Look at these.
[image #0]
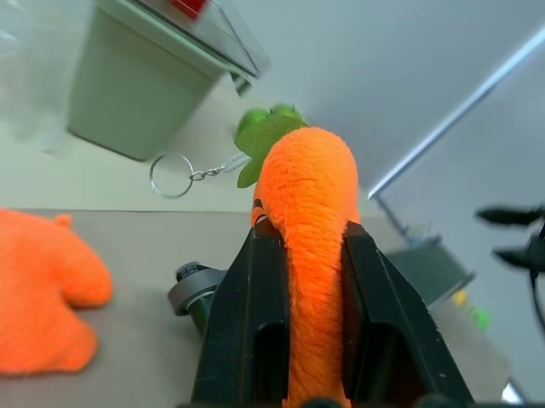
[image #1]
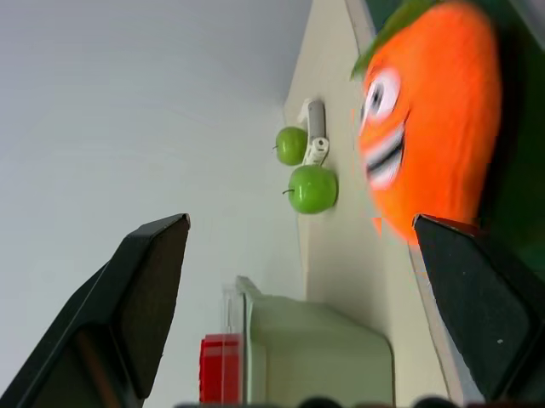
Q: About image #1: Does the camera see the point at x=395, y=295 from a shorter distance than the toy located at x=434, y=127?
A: Nope
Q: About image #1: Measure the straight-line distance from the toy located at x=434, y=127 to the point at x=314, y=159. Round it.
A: 15 inches
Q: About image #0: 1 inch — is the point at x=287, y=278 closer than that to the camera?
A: Nope
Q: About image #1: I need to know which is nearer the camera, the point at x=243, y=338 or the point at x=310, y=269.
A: The point at x=243, y=338
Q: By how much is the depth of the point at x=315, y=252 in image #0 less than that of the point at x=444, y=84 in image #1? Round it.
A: 3 inches
